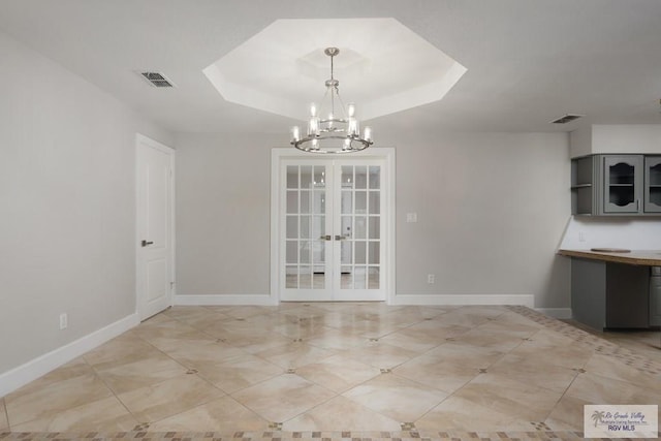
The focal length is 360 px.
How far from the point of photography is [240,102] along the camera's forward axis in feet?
13.0

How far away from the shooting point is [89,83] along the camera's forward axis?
3340mm

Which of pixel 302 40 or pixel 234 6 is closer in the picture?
pixel 234 6

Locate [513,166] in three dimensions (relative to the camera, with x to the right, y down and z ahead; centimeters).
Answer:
(261, -77, 513)

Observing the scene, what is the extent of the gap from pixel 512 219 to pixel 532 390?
3090 mm

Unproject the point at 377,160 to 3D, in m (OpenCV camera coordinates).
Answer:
(0.69, -0.88, 5.30)

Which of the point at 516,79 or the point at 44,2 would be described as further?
the point at 516,79

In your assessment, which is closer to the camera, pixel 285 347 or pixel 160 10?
pixel 160 10

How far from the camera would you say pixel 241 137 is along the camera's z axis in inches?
202

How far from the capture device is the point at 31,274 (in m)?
2.74

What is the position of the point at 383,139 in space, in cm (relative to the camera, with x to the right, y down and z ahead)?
(76, -115, 515)

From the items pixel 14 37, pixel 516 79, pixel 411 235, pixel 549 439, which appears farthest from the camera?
pixel 411 235

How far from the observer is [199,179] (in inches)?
200

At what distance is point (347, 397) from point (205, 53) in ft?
8.93

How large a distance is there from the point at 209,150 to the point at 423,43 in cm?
328

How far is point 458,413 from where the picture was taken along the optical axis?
7.36 feet

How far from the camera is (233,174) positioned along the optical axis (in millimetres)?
5117

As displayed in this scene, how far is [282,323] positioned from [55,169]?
2.67 meters

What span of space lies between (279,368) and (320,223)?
8.78 feet

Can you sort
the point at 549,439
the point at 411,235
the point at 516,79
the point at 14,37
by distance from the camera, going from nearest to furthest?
the point at 549,439 → the point at 14,37 → the point at 516,79 → the point at 411,235

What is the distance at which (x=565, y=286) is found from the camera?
514 cm

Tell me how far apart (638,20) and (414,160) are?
119 inches

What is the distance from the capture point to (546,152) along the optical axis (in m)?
5.12
